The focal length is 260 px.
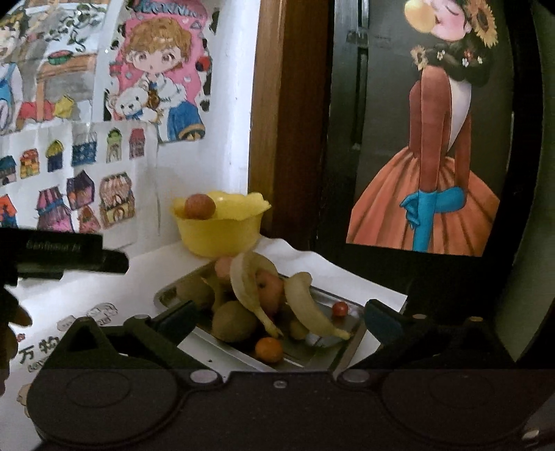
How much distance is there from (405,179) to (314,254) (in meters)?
0.42

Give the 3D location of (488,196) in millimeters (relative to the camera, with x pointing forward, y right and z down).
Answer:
(712, 764, -157)

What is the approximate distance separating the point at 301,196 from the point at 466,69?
73.6 centimetres

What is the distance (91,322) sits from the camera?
0.07 m

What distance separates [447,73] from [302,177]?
612 mm

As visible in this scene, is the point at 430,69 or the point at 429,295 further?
the point at 429,295

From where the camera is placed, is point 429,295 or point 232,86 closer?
point 232,86

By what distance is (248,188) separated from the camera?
2.148ft

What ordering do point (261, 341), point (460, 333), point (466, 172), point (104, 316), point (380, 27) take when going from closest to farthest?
point (460, 333), point (261, 341), point (104, 316), point (380, 27), point (466, 172)

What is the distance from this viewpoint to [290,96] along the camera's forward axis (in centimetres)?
56.0

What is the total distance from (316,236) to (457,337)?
2.587 ft

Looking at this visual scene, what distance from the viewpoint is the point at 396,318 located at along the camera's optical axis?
9.5 centimetres

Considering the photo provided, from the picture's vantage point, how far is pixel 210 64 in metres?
0.50

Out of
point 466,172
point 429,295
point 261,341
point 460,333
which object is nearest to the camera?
point 460,333

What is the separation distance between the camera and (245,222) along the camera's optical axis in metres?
0.48

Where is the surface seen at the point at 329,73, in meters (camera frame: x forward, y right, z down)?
(0.640, 0.145, -0.488)

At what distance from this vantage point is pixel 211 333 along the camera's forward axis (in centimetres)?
32.8

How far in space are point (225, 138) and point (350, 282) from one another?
466 mm

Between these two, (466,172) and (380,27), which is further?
(466,172)

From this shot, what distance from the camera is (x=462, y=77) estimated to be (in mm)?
569

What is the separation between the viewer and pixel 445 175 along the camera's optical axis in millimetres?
712

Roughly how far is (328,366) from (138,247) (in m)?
0.46

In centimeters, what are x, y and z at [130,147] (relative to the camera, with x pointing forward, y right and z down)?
(43.3, -29.9, -18.3)
